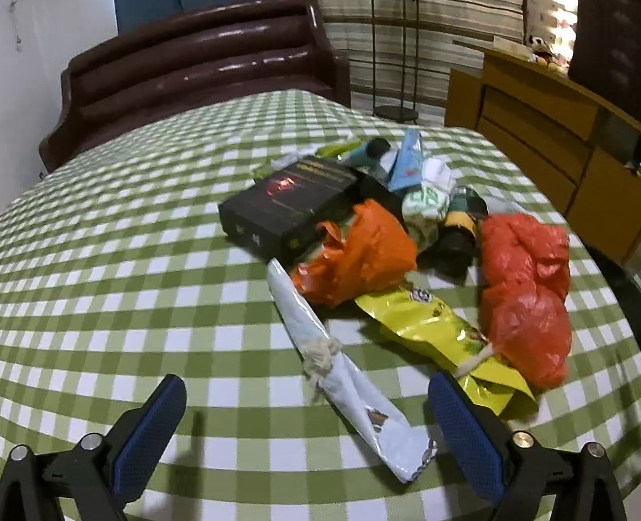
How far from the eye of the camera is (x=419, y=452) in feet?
0.285

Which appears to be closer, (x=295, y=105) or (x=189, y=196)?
(x=189, y=196)

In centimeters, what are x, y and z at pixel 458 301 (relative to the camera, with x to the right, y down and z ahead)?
(7.1, 2.0, 14.3)

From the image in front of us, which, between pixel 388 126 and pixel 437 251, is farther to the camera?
pixel 388 126

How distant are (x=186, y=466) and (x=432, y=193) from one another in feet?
0.593

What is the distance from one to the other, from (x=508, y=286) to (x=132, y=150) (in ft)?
1.623

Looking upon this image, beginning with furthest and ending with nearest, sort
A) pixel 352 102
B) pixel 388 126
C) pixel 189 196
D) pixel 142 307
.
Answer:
pixel 352 102 > pixel 388 126 > pixel 189 196 > pixel 142 307

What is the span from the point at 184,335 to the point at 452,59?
2.093 meters

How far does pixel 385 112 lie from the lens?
1710mm

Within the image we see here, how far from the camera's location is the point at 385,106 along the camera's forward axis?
1757 millimetres

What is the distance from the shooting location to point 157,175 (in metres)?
0.266

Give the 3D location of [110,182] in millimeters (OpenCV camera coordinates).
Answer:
(-236, -97, 276)

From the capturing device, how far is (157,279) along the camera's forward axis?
0.534 ft

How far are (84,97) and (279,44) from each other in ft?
4.684

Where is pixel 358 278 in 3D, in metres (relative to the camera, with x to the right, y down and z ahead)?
(0.016, 0.007, 0.125)

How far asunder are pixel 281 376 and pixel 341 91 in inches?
67.61

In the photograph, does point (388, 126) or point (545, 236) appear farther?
point (388, 126)

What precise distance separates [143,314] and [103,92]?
7.469 ft

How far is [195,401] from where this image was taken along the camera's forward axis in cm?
11.0

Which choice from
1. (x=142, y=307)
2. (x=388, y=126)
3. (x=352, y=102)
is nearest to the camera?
(x=142, y=307)

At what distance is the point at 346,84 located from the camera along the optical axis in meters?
1.480

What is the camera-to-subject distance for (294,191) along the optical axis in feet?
0.574

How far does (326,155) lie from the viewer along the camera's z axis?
0.232 meters
